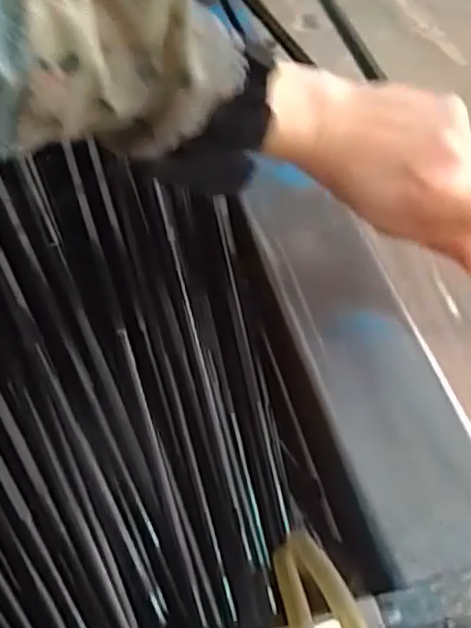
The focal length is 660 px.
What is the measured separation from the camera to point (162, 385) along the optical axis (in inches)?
16.54

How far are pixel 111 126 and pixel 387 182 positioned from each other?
0.14 meters

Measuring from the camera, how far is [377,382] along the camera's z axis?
409mm

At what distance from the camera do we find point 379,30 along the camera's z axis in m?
0.72

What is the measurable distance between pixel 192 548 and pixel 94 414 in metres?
0.09

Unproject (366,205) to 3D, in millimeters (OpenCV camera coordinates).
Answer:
(67, -57, 343)

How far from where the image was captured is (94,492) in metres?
0.40

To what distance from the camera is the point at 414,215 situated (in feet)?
1.09

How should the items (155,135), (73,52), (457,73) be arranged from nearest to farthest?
(73,52) → (155,135) → (457,73)

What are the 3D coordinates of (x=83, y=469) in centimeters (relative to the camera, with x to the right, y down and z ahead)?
(-9.1, 9.0, 40.3)

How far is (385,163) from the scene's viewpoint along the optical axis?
1.082 ft

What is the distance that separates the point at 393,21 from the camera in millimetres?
723

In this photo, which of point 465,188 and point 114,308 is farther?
point 114,308

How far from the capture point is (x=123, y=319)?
1.363 ft

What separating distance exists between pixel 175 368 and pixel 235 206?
108 mm

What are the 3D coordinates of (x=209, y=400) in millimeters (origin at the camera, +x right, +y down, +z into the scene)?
(-17, 51, 420)

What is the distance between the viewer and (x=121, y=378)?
1.363 ft

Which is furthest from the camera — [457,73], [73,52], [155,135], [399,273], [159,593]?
[457,73]

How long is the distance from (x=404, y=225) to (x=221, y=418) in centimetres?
16.5

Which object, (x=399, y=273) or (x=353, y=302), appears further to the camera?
(x=399, y=273)

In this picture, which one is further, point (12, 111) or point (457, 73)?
point (457, 73)

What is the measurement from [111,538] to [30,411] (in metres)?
0.09

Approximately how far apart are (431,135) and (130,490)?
0.860 ft
